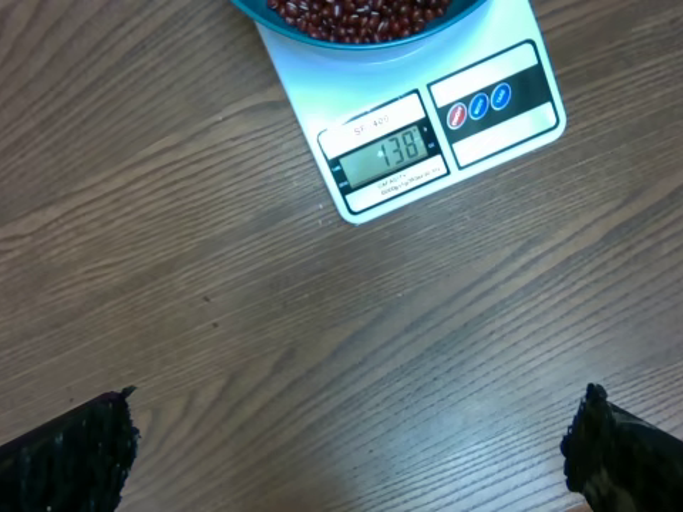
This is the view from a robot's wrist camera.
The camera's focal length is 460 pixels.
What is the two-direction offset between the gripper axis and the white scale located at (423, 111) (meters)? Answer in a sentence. The in-plane displacement from the gripper axis to the white scale located at (423, 111) amounts to 0.039 m to the right and 0.028 m up.
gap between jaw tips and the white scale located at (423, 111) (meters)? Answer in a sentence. The white scale located at (423, 111) lies roughly 0.227 m from the fingertips.
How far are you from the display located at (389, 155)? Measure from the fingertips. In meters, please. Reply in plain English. Distance from the fingertips to the display located at (389, 155): 0.218 m.
